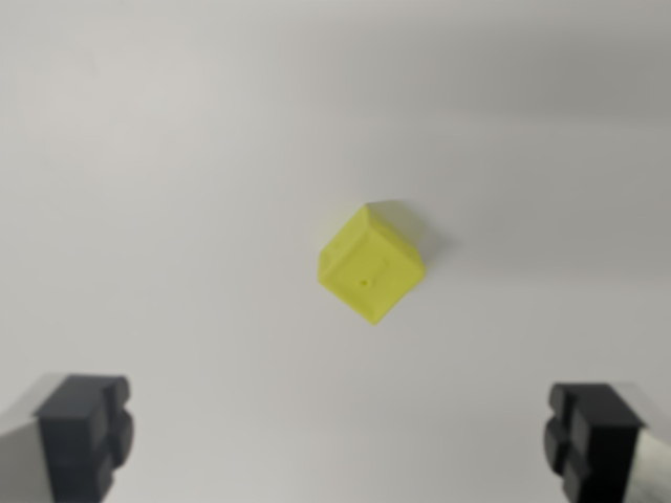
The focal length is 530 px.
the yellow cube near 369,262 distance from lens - 0.355 meters
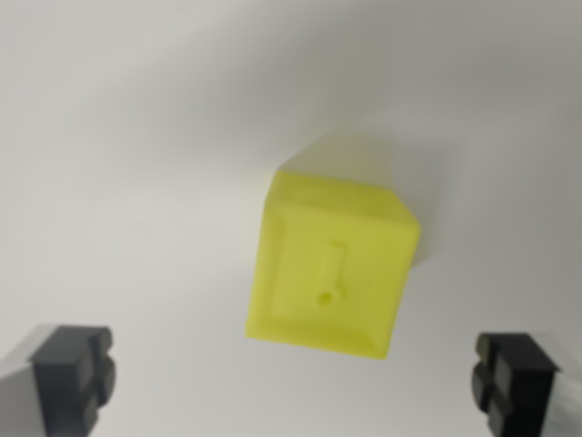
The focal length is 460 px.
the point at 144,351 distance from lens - 0.232 meters
